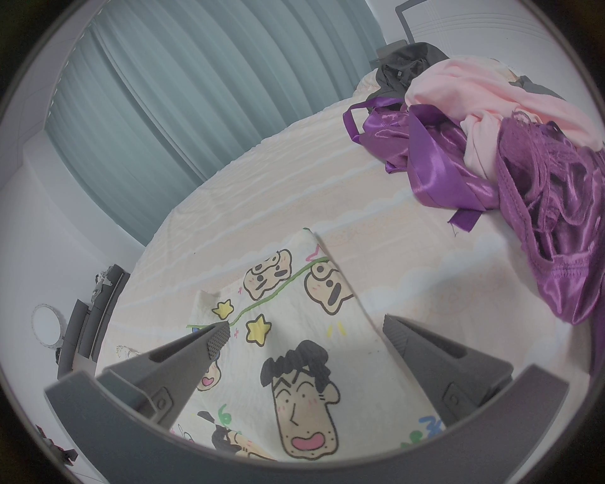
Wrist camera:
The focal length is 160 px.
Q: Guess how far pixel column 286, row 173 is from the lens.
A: About 11.3 inches from the camera.
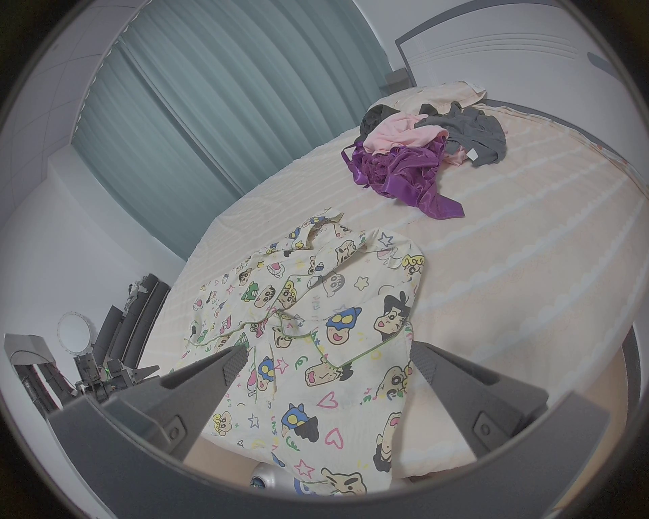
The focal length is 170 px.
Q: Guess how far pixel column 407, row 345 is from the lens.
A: About 6.3 inches from the camera.
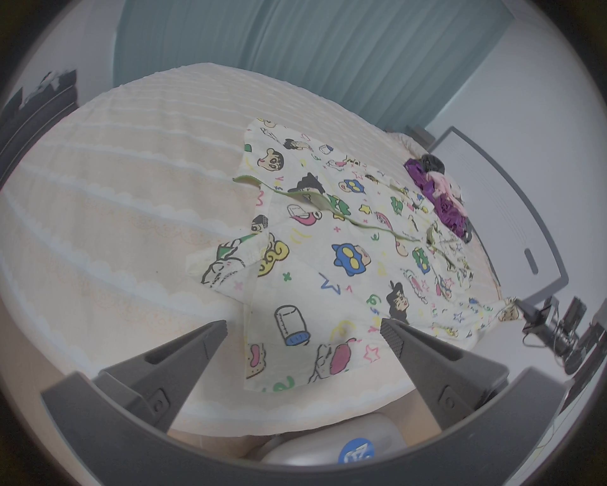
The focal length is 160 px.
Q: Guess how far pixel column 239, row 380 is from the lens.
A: About 3.5 inches from the camera.
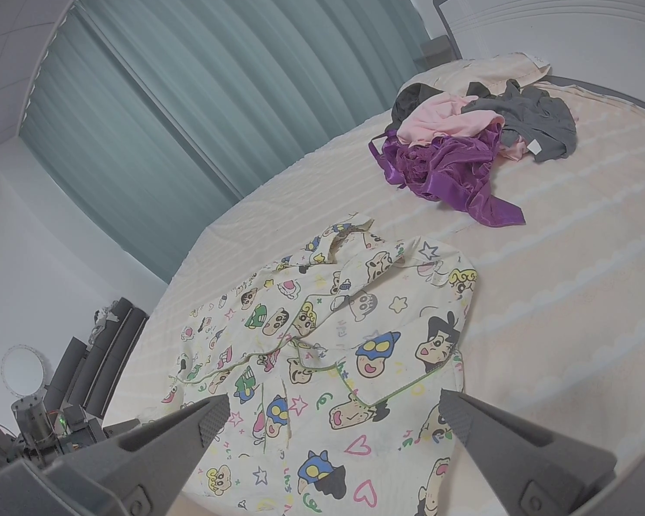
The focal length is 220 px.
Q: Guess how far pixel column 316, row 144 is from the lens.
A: About 58.9 inches from the camera.
